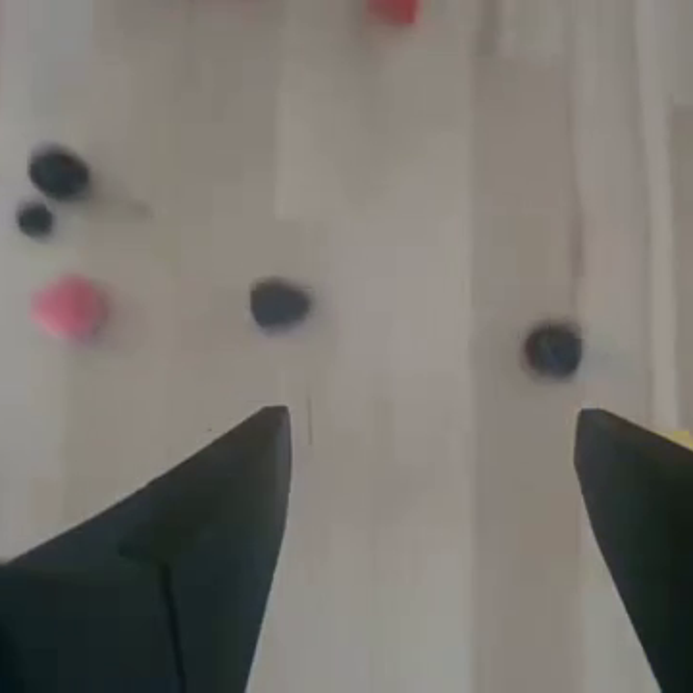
Q: Sideways, where's the dark berry compared to the fingertips (centimeters)? No need to be exact.
A: 7 centimeters to the right
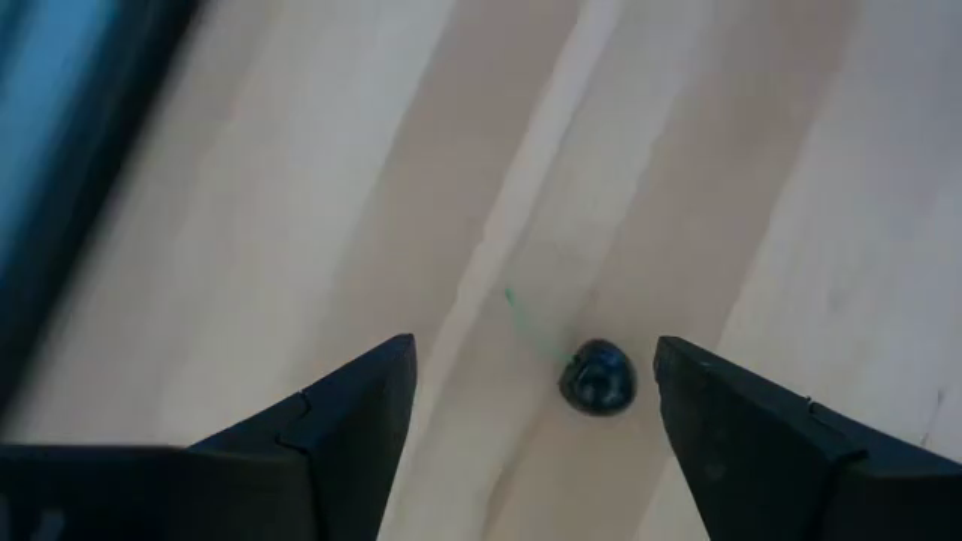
Q: Sideways, where's the small dark berry at (600, 377) compared to the fingertips (centimeters)? No need to be exact.
A: 3 centimeters to the right
